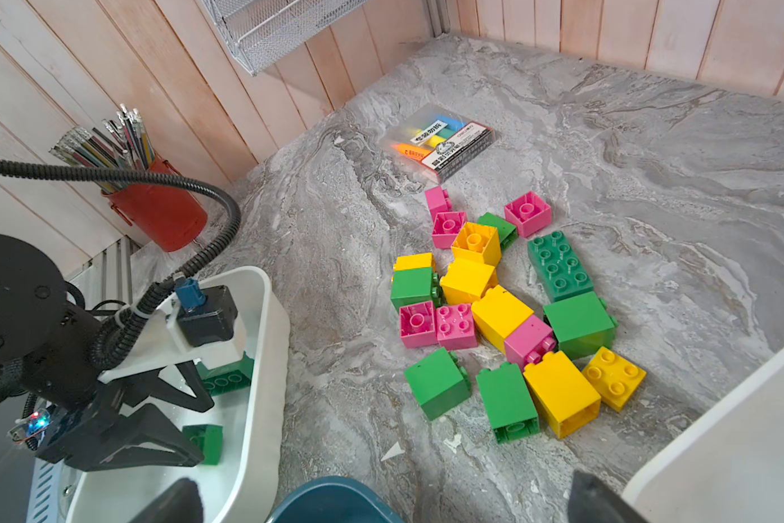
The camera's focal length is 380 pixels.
Prompt: Compared with the red pencil cup located at (165,210), does the bright green square brick located at (502,383) have more room between it and the photo's bottom edge?
Response: no

Prompt: Using the usual image convention with the origin at the top-left corner, which has a greater row index: the bright green square brick located at (502,383) or the red pencil cup located at (165,210)?
Response: the bright green square brick

Prompt: If a flash went off at the camera, which object would its light reach last, the bright green square brick located at (502,383) or the red pencil cup located at (165,210)?
Response: the red pencil cup

Prompt: Would pulling the bright green square brick located at (502,383) toward the red pencil cup located at (165,210) mean dragging it to the left in the image?
Response: yes

Prompt: For a vector drawn from the red pencil cup located at (165,210) to the pink brick located at (457,336) in image coordinates, does its horizontal component point left or right?
Response: right

Prompt: Dragging both straight at the camera, does the bright green square brick located at (502,383) reach it after the red pencil cup located at (165,210)?
Response: no

